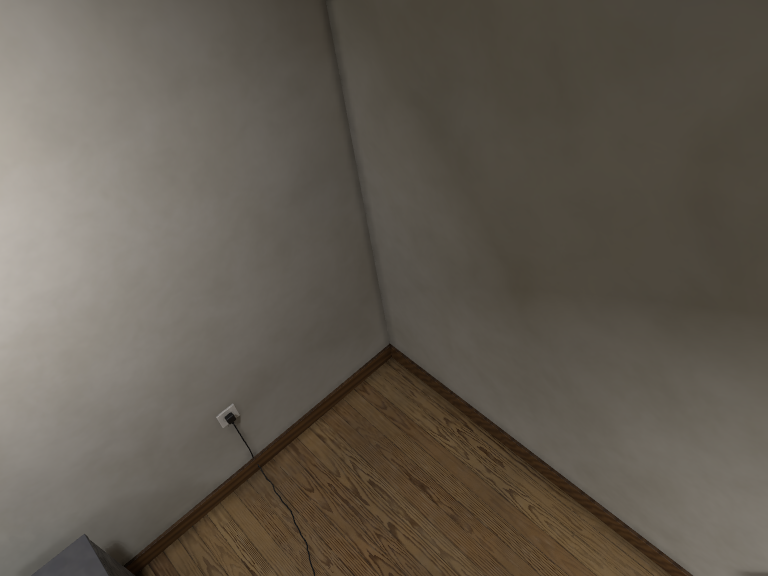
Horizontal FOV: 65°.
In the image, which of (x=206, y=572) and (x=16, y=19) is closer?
(x=16, y=19)

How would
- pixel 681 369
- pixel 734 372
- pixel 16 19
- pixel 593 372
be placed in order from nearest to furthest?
pixel 16 19 → pixel 734 372 → pixel 681 369 → pixel 593 372

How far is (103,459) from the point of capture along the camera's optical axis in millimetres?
2093

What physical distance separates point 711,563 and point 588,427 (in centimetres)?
58.8

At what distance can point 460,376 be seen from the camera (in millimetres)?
2652

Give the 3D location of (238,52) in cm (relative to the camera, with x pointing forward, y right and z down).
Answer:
(170.7, -40.9, -66.1)

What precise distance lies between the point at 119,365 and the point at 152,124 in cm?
78.8

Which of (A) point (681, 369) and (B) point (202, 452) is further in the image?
(B) point (202, 452)

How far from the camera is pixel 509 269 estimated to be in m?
1.921

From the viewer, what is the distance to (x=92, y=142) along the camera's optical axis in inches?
60.91

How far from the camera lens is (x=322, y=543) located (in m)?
2.494

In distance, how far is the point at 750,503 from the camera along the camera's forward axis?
1.712 meters

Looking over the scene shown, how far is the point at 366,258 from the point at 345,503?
105.0 cm

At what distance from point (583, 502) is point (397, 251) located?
4.115 ft

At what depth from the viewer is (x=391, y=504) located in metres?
2.571

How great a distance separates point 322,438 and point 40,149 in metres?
1.790

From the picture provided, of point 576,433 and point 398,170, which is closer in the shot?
point 398,170

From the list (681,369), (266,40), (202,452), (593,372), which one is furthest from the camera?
(202,452)

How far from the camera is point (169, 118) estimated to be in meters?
1.659

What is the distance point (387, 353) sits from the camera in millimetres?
3047

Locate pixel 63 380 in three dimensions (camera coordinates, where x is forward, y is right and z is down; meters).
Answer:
(1.828, -0.964, 0.278)

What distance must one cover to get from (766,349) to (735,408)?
0.804 feet

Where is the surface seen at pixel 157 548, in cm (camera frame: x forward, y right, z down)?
(251.7, -93.8, 107.9)
